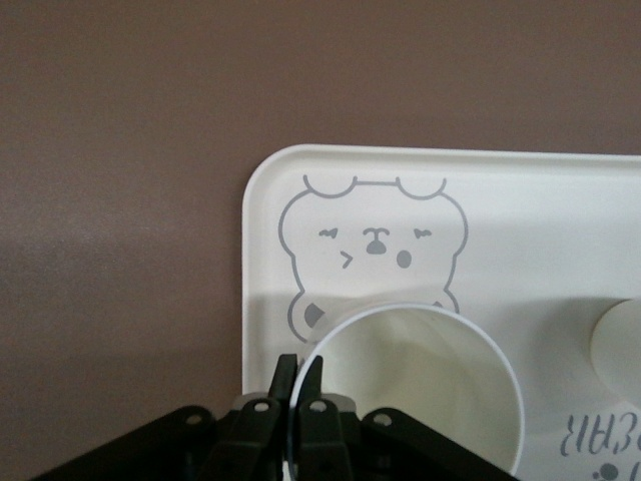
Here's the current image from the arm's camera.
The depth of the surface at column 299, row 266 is 20.5 cm.
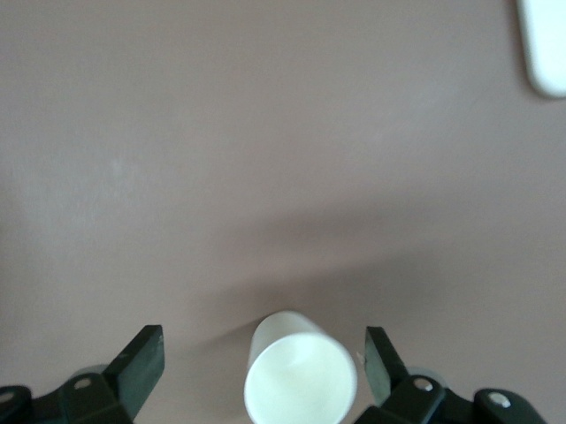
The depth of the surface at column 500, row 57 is 34.1 cm.
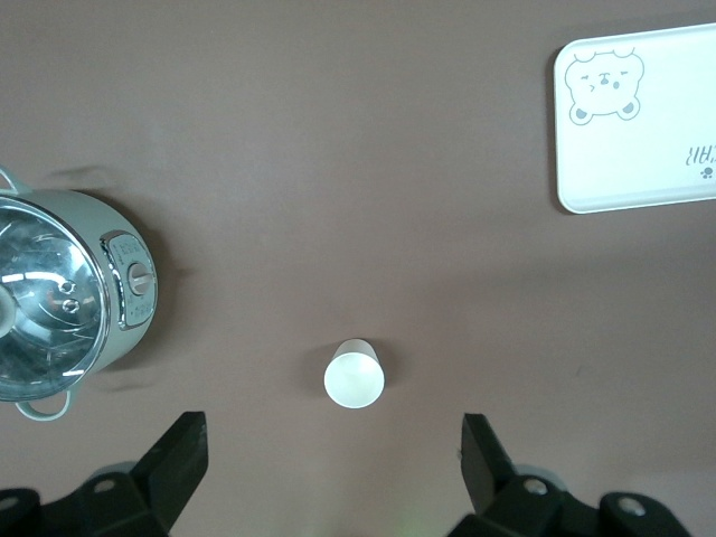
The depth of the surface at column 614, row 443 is 66.0 cm.
